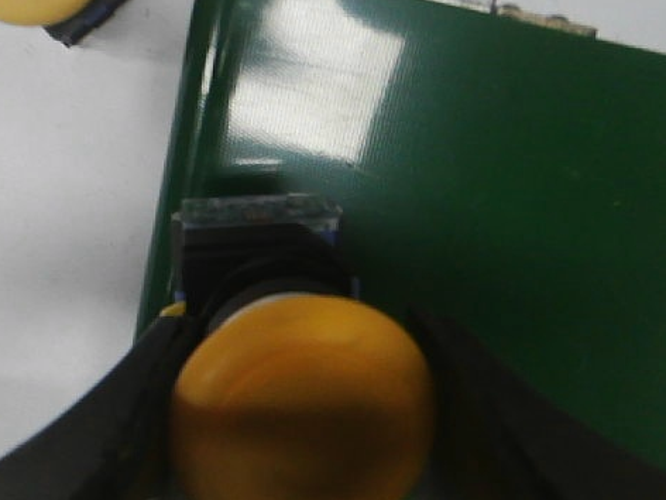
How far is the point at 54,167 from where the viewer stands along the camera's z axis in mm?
242

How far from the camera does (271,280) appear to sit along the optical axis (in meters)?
0.13

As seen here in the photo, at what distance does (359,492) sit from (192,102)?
11.8 centimetres

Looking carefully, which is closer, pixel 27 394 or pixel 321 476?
pixel 321 476

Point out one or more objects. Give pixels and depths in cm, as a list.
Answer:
- yellow button [301,420]: 9.6 cm

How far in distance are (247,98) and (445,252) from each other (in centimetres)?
7.3

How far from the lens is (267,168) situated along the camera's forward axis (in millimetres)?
188

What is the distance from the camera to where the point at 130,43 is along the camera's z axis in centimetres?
23.8

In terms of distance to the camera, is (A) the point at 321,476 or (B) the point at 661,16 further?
(B) the point at 661,16

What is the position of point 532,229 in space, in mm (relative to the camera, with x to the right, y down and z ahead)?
(59, -6, 210)

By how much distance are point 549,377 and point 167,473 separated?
0.498ft

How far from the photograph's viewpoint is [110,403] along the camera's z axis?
0.291 ft

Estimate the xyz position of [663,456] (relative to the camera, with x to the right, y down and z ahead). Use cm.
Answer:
(10.8, 6.7, 23.8)

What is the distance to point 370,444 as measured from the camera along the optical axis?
99 millimetres

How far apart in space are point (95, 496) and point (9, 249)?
0.660 ft

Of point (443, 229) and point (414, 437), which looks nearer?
point (414, 437)

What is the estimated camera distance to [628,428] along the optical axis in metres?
0.23

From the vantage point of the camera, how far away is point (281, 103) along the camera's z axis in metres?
0.18
